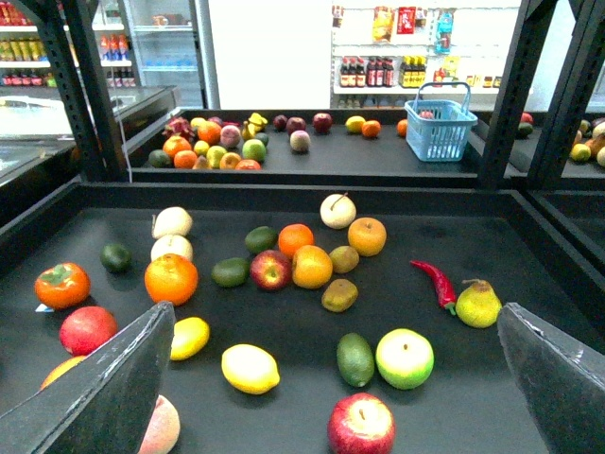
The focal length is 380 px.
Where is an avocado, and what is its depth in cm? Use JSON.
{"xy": [355, 359], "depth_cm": 56.0}
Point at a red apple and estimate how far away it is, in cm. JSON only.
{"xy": [361, 425], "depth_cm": 45.3}
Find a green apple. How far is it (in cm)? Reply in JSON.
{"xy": [405, 358], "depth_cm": 54.1}
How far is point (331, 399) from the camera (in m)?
0.547
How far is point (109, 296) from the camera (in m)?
0.756
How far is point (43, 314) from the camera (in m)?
0.713
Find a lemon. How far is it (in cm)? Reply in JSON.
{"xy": [250, 368], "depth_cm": 54.3}
